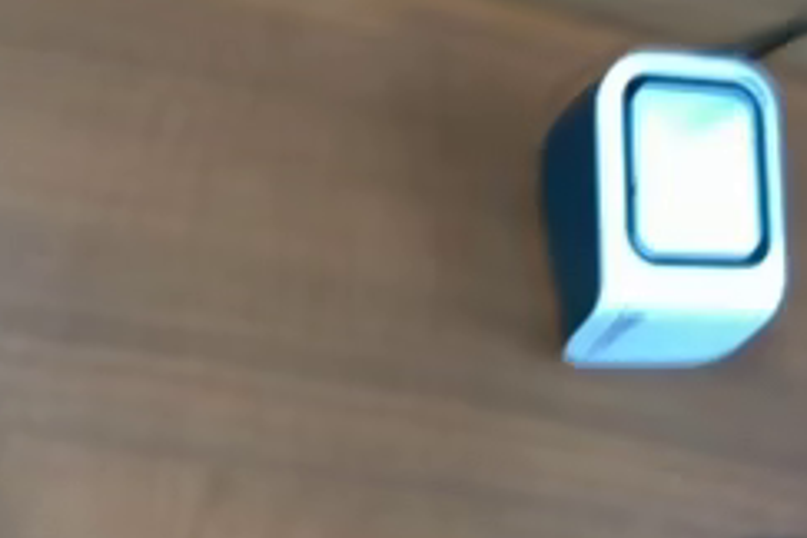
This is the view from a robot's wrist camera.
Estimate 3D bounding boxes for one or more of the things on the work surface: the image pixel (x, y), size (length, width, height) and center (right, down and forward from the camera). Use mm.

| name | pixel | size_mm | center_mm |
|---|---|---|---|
| white and blue cube | [662, 190] | [115, 88, 90] | [111, -21, 501] |

